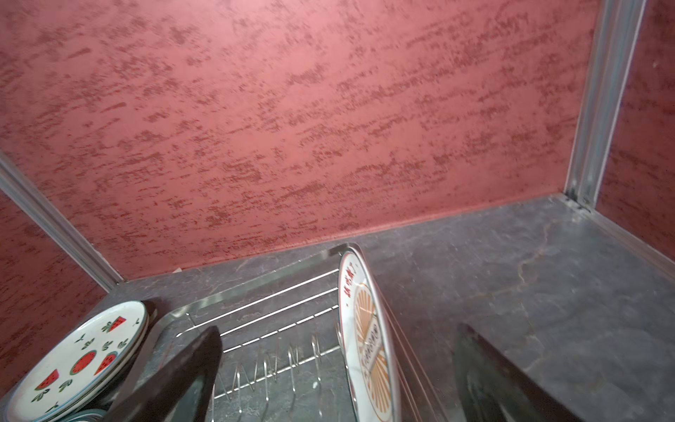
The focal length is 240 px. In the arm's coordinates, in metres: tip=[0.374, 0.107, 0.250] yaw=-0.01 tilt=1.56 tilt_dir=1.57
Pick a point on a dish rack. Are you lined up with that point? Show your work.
Dish rack: at (282, 372)
Spot straight below the gripper: below the image
Offset right in the image ≈ -0.150 m
Offset up in the image ≈ 0.137 m
Image right, in the arm's axes = (cos(yaw), sin(yaw)) = (cos(-0.01), sin(-0.01)) = (1.000, -0.010)
Image up, in the arm's axes = (-sin(yaw), cos(yaw)) = (0.010, 1.000)
Move = offset right · image right + offset up · image up = -0.150 · (1.000, -0.010) + 0.137 · (0.010, 1.000) = (-0.149, 0.139) m
Target = tip + move = (0.374, 0.107) + (-0.149, 0.139) = (0.225, 0.246) m
Distance to move = √((-0.149)² + 0.139²) = 0.204 m
Lined up (within 0.02 m)? 0.204 ≥ 0.02, so no
